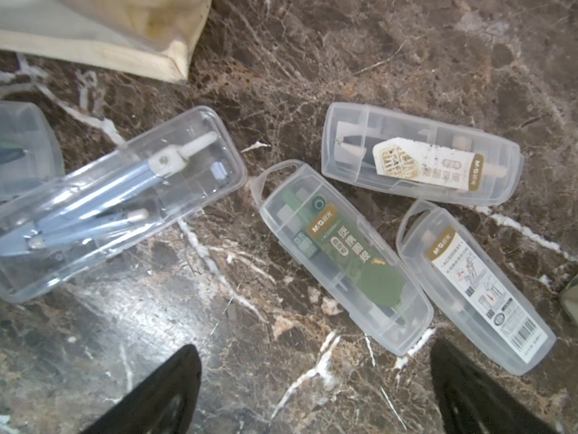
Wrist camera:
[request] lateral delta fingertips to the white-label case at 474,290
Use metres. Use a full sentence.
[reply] Measured sideways from the fingers, the position of the white-label case at 474,290 is 0.103 m to the right.
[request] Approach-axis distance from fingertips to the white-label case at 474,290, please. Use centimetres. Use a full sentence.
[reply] Projected onto the approach axis, the distance from the fingertips to the white-label case at 474,290 comes to 5.9 cm.
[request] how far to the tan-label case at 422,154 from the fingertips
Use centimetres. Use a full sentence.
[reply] Measured from the fingertips, the tan-label case at 422,154 is 11.8 cm away.
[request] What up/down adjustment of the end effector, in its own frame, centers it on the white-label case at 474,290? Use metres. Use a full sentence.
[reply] The up/down move of the end effector in its own frame that lines it up with the white-label case at 474,290 is 0.023 m down.
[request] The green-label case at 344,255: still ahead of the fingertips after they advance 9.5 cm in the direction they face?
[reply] no
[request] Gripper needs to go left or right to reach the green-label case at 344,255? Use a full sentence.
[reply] For alignment with the green-label case at 344,255, the direction of travel is right.
